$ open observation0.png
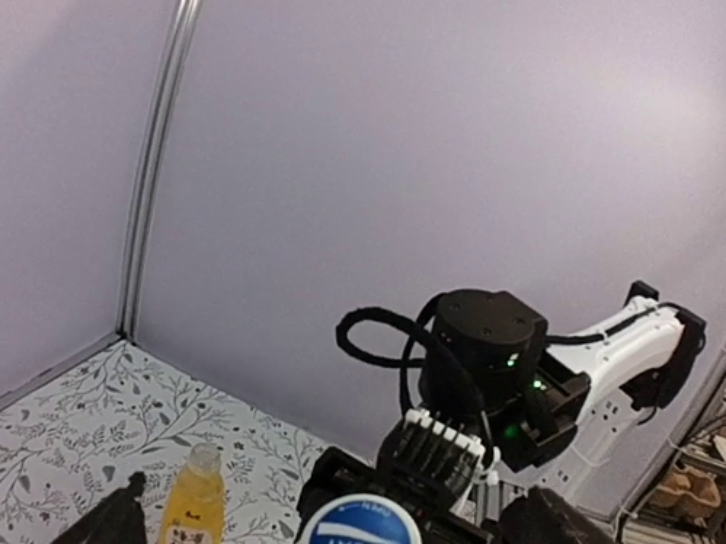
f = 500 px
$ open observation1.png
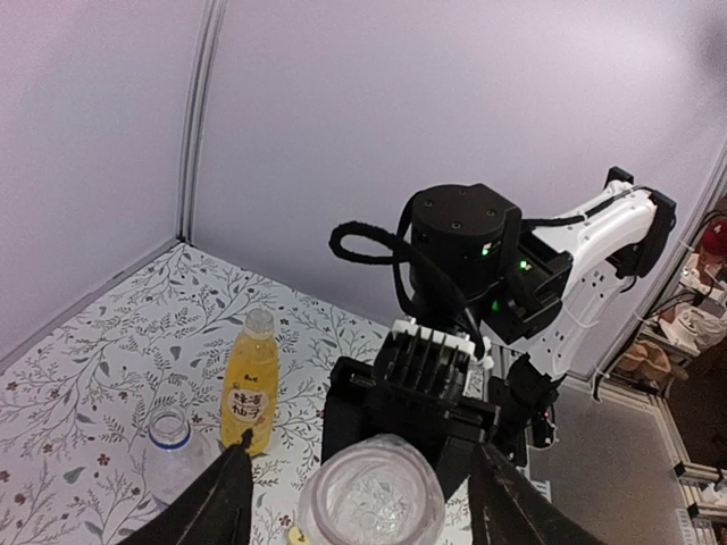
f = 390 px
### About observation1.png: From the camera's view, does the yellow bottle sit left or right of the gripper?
Left.

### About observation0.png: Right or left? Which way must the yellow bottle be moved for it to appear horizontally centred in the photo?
Right.

